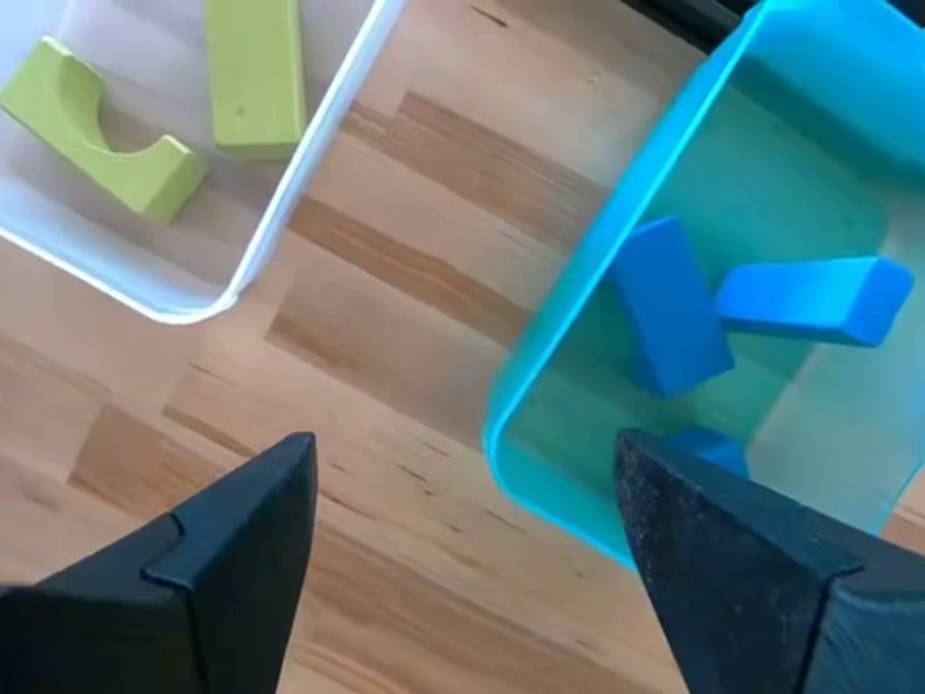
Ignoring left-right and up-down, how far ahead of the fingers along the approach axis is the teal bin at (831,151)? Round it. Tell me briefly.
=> About 17 cm along the axis.
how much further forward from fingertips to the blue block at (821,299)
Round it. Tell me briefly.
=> About 9 cm.
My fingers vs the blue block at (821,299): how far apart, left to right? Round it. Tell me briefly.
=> 12 cm right, approximately.
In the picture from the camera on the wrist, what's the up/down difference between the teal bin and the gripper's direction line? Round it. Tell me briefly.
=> About 4 cm up.
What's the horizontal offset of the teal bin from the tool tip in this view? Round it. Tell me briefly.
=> Around 16 cm right.
